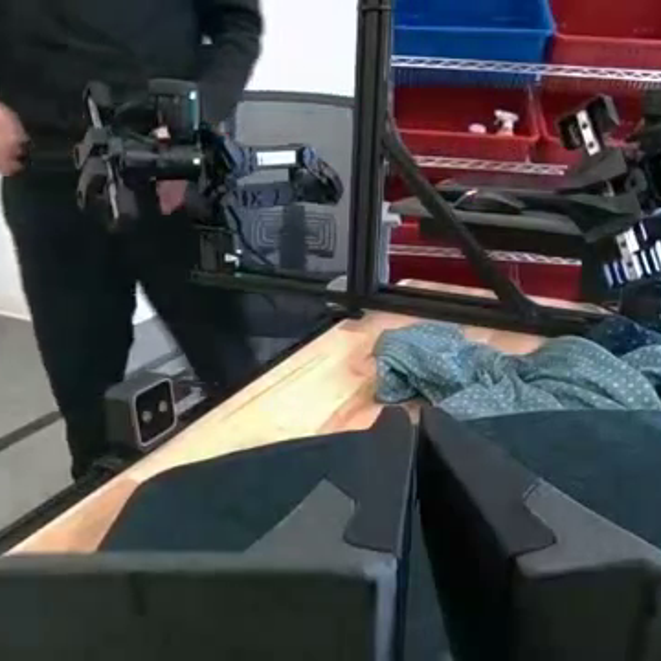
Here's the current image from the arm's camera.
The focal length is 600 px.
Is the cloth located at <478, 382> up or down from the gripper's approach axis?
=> Down.
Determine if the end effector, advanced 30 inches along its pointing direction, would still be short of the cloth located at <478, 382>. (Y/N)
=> N.
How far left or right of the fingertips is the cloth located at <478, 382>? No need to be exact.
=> Right by 8 centimetres.
